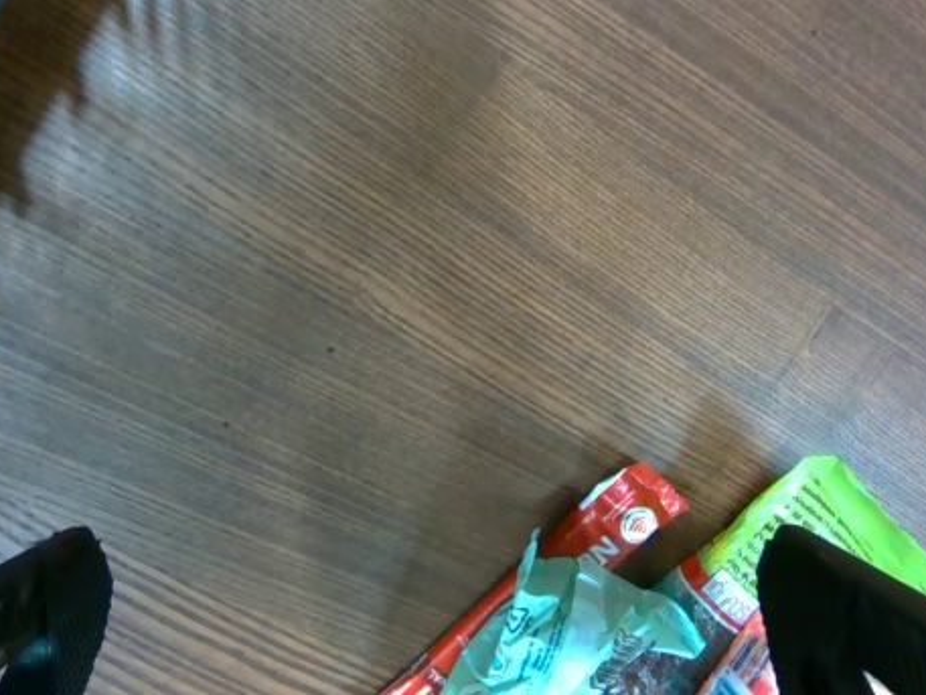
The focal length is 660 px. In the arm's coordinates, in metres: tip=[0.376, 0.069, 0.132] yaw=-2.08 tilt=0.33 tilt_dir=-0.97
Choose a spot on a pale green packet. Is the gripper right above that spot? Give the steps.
Pale green packet: pixel (578, 623)
Spot straight below the gripper: (375, 359)
Offset right in the picture: about 0.063 m
Offset up in the picture: about -0.080 m
Picture right, in the arm's axes = (cos(yaw), sin(yaw)) = (cos(-2.08), sin(-2.08)) = (-0.487, -0.873)
Picture up, in the arm's axes = (-sin(yaw), cos(yaw)) = (0.873, -0.487)
Move = offset right * picture right + offset up * picture up = 0.063 * (-0.487, -0.873) + (-0.080) * (0.873, -0.487) = (-0.101, -0.016) m
Target = tip + move = (0.376, 0.069) + (-0.101, -0.016) = (0.275, 0.053) m
Length of the move = sqrt((-0.101)^2 + (-0.016)^2) = 0.102 m
Lined up (within 0.02 m)? 0.102 >= 0.02, so no
